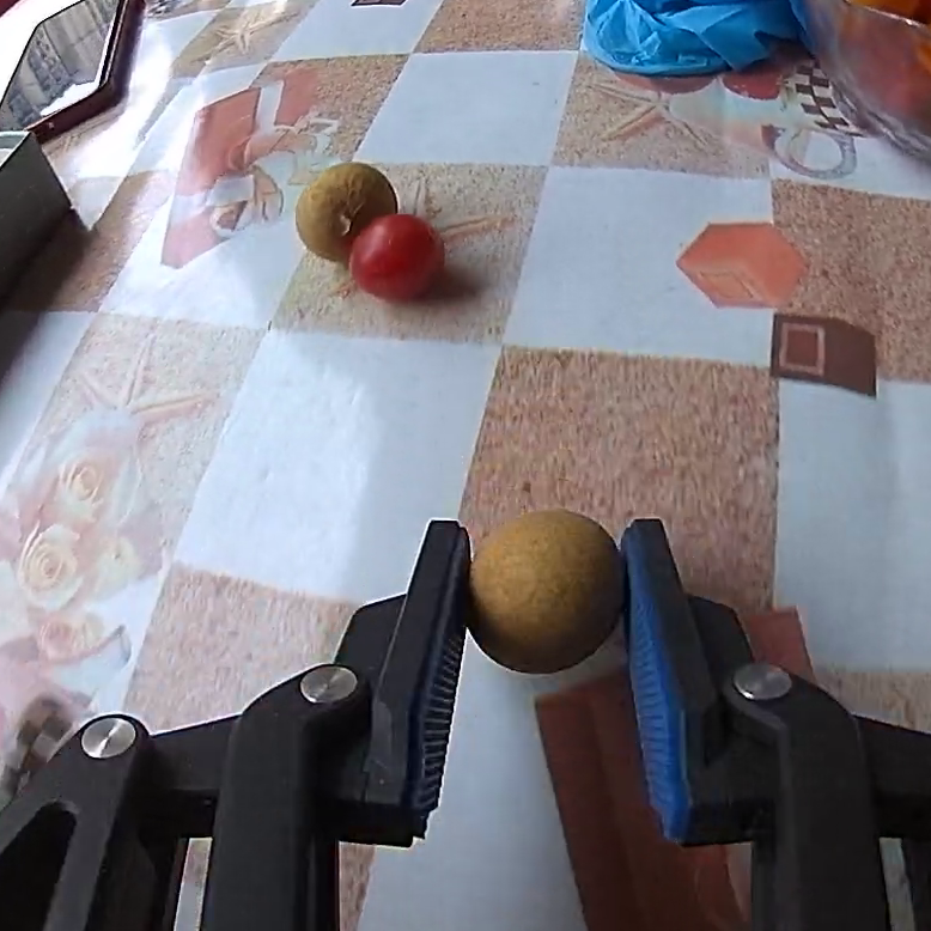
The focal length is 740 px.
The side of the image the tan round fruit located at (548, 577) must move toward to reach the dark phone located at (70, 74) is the left.
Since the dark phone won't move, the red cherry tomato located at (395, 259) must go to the left in the image to meet it.
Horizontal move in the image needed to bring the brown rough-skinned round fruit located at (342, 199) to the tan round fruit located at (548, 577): right.
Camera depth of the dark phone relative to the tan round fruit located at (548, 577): farther.
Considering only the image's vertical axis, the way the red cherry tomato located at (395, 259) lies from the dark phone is down.
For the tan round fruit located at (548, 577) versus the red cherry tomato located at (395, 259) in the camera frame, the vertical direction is down.
